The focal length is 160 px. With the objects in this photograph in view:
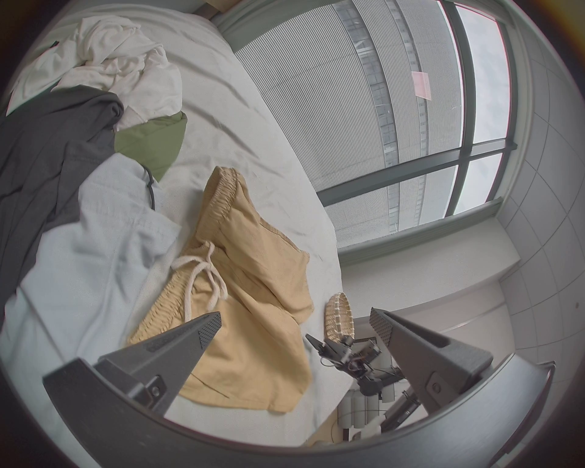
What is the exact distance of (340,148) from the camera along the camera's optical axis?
113.8cm

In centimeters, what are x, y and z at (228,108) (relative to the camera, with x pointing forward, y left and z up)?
(37.1, 18.7, 37.2)

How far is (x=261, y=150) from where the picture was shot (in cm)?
51.0

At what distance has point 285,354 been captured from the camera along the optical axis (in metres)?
0.278

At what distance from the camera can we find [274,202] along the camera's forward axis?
1.628 feet

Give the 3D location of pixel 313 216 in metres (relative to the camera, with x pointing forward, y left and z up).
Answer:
(0.937, -0.135, 0.106)

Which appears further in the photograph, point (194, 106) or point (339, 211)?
point (339, 211)

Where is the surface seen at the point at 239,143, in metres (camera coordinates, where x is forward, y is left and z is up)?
(0.387, 0.144, 0.252)

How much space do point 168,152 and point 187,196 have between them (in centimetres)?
7.7

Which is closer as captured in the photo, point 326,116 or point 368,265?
point 326,116

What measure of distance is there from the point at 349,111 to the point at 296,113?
377 mm

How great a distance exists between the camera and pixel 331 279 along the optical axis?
3.006 feet

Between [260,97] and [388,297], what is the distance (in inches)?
87.42

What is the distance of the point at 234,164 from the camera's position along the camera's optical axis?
347mm

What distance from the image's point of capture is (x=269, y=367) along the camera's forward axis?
0.263 meters

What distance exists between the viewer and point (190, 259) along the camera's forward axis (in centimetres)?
18.2

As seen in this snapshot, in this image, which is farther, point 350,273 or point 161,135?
point 350,273

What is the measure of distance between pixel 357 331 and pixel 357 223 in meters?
1.652

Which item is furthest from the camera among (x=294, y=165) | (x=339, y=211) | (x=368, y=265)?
(x=368, y=265)

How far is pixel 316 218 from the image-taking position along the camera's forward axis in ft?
3.240

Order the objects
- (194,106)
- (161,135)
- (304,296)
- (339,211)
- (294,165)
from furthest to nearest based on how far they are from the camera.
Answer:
(339,211), (294,165), (304,296), (194,106), (161,135)

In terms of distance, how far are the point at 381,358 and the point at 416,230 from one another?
172.2 centimetres

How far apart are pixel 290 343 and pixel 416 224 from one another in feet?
7.163
